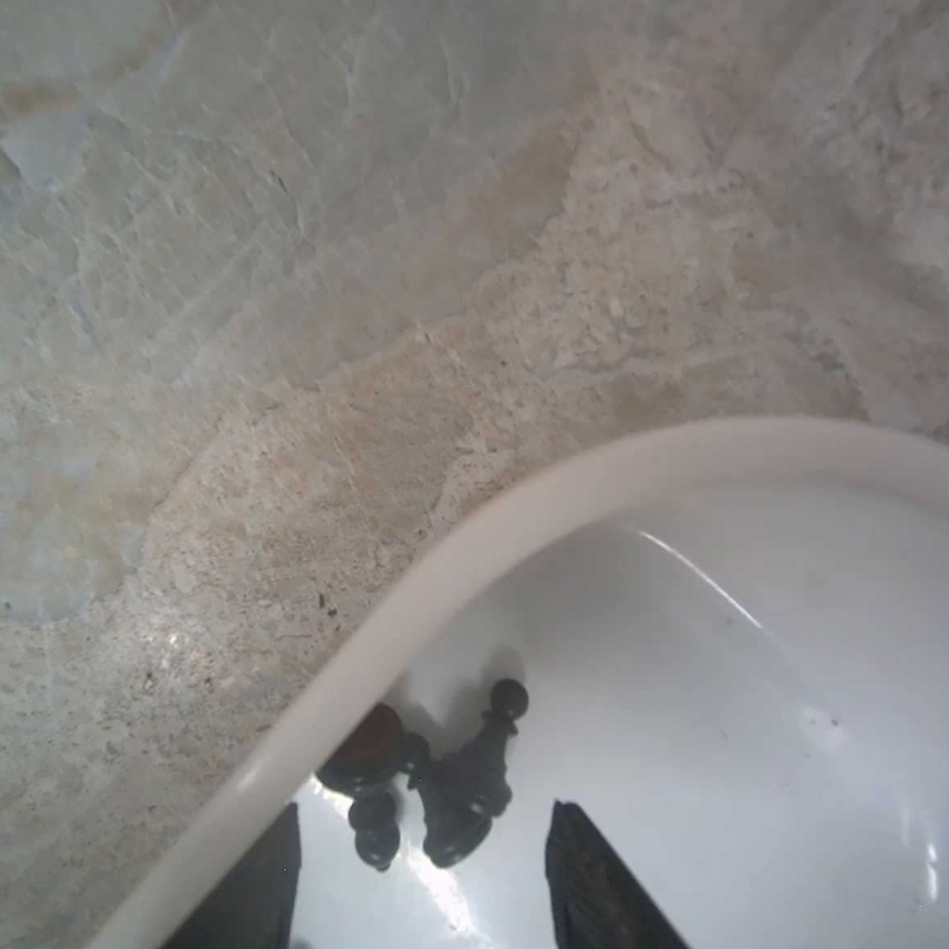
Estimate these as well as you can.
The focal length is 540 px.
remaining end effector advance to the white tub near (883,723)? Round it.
approximately 3 centimetres

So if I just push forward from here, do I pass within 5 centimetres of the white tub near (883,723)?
nope

